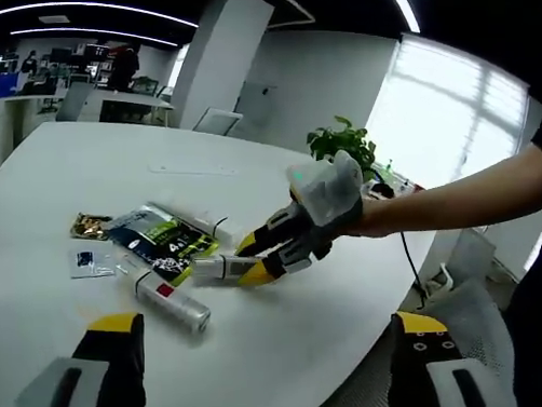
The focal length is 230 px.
[request] Which one's further back, pixel column 398, row 86 or pixel column 199, row 130?
[reply] pixel column 398, row 86
[request] I wonder if pixel column 315, row 121 is further away from the camera than pixel column 253, row 292.
[reply] yes
[request] Estimate the distance between the camera and pixel column 366, row 147.
[reply] 1.168 m
